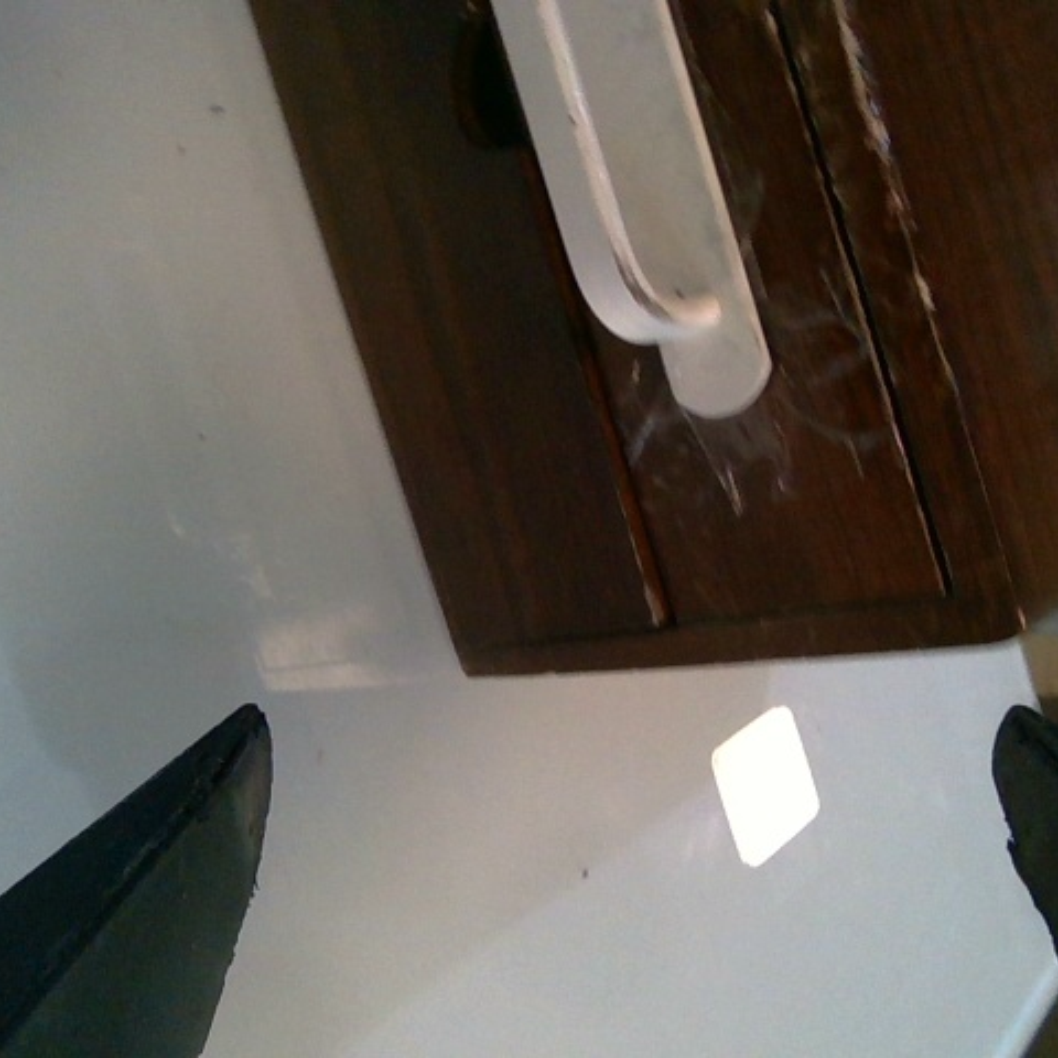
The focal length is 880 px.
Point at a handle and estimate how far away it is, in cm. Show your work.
Location: (710, 340)
Edge pixels: (559, 223), (715, 177)
Apparent size = sqrt((715 - 559)**2 + (223 - 177)**2) = 163 px
Real size ~ 3.7 cm
Depth = focal length * real size / apparent size = 880 * 3.7 / 163 = 20.0 cm
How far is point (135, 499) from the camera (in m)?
0.273
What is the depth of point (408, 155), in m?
0.269
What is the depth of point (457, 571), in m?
0.315
